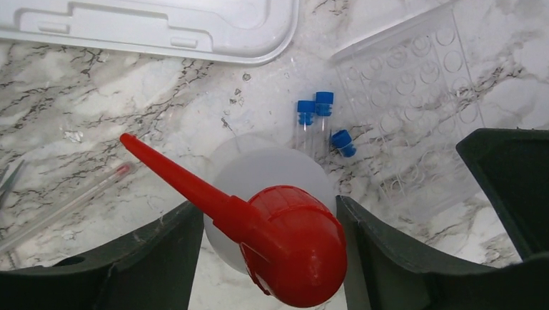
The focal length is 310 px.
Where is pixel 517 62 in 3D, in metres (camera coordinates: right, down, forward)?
(0.201, -0.077, 0.247)

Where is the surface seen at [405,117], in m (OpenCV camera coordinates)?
(0.103, -0.029, 0.239)

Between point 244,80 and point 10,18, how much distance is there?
0.135m

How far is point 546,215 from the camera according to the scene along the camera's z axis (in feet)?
0.305

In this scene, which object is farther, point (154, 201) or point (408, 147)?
point (408, 147)

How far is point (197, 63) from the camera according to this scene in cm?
21.3

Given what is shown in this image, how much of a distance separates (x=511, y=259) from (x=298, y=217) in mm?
287

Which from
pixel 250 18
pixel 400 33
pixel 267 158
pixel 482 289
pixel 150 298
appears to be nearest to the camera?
pixel 482 289

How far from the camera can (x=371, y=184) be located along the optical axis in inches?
9.55

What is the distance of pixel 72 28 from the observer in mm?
187

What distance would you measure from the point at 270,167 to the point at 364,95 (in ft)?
0.433

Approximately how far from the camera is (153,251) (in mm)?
88

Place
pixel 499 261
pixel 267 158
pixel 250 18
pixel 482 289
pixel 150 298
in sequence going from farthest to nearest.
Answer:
pixel 499 261
pixel 250 18
pixel 267 158
pixel 150 298
pixel 482 289

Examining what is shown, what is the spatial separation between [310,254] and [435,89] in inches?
8.13

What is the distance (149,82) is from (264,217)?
0.155 metres

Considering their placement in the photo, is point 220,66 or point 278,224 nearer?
point 278,224

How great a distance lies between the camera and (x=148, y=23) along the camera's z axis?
0.193 m

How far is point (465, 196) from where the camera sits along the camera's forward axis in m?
0.257

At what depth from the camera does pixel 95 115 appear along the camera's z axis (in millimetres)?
208

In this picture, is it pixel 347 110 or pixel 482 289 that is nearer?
pixel 482 289

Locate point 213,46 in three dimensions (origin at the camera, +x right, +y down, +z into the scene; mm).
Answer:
(-38, -68, 197)

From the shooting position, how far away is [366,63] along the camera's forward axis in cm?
22.9

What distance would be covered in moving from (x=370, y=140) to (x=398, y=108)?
32 millimetres
